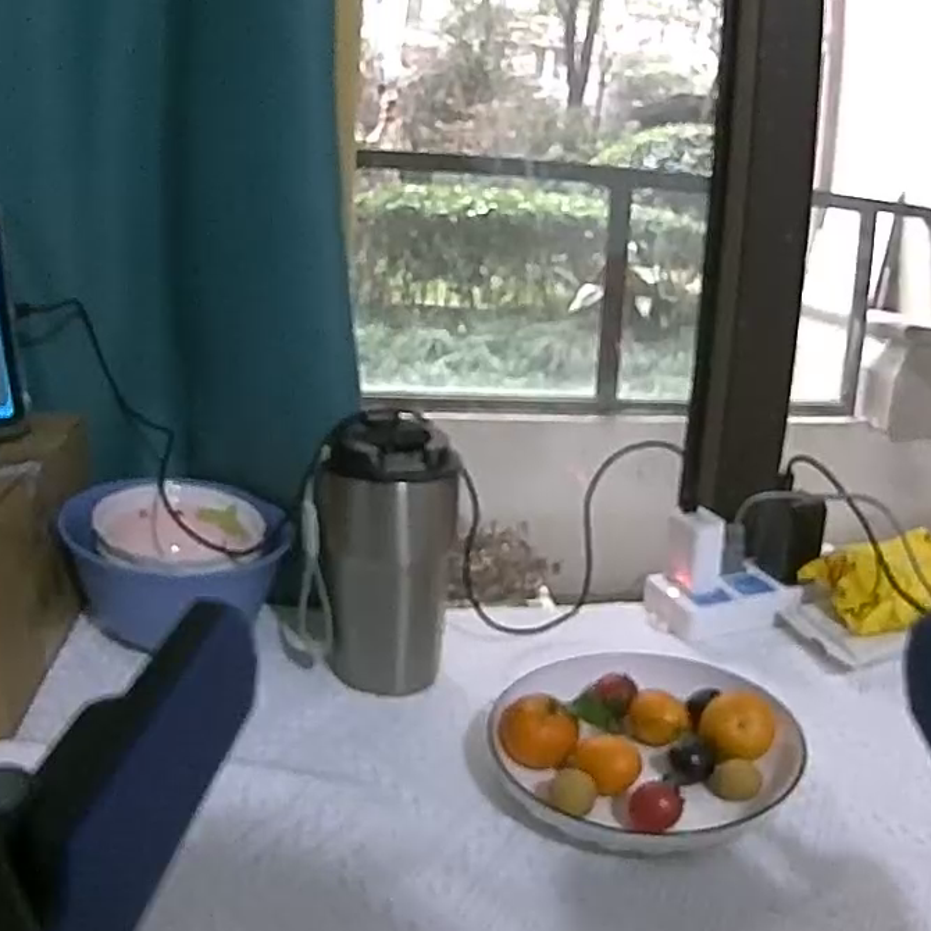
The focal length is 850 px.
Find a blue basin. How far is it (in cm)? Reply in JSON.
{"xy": [171, 584], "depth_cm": 46.0}
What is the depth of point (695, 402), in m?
0.760
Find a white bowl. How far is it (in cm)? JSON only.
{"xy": [776, 799], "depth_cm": 40.1}
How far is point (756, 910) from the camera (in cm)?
34.0
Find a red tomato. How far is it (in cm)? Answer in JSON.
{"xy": [653, 806], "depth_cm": 38.6}
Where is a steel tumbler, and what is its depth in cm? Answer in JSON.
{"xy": [386, 570], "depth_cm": 48.5}
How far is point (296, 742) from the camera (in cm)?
43.9
